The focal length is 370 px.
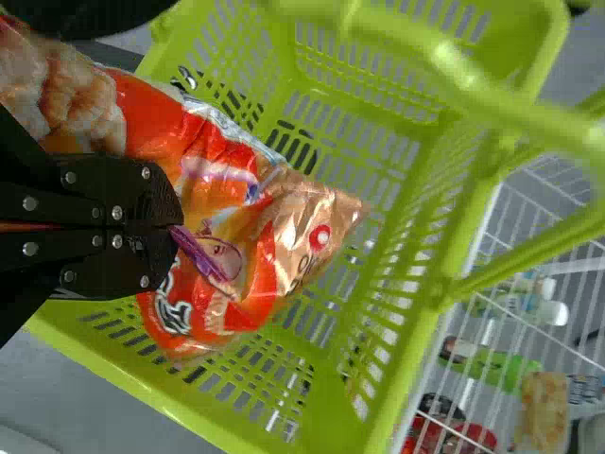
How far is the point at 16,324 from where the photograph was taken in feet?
0.34

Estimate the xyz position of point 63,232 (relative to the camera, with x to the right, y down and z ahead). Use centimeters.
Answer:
(-7.1, 0.2, 10.8)

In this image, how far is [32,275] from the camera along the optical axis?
10.7cm

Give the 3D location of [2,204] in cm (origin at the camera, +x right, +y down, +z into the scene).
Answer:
(-7.2, -0.5, 8.8)

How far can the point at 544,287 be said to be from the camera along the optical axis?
0.65 metres

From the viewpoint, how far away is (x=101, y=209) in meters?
0.12

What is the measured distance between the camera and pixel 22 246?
0.09 m

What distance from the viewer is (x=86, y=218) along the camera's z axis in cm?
11.5

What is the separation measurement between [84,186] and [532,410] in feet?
1.72

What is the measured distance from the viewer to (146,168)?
0.14 meters

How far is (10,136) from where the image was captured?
93mm

